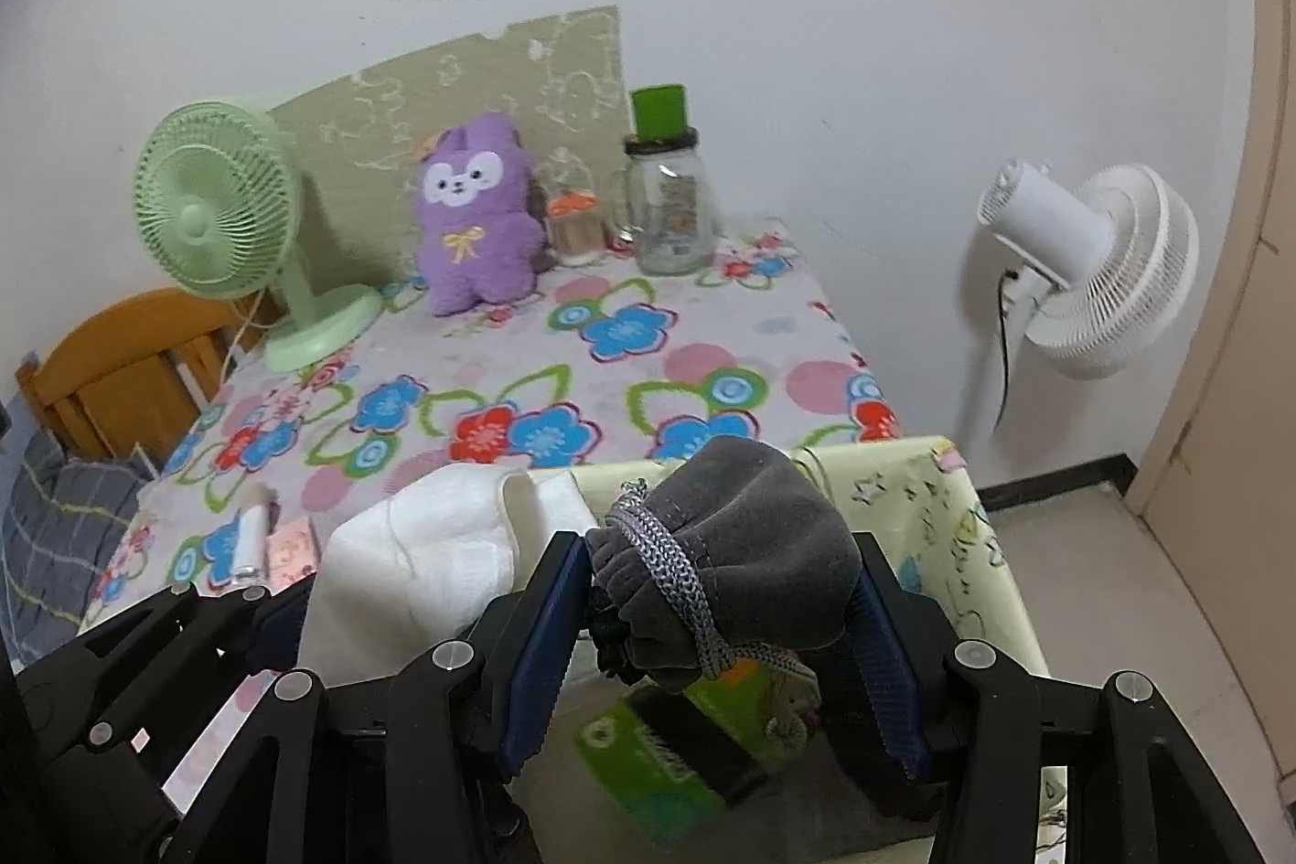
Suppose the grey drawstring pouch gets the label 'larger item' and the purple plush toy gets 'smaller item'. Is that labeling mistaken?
Yes.

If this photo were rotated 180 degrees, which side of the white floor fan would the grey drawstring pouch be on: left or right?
Right.

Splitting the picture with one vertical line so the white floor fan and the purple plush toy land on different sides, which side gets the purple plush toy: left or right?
Left.

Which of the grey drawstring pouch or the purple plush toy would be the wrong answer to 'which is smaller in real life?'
The purple plush toy.

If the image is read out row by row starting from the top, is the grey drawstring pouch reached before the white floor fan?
No.

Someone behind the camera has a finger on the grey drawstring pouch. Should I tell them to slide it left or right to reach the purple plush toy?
Left.

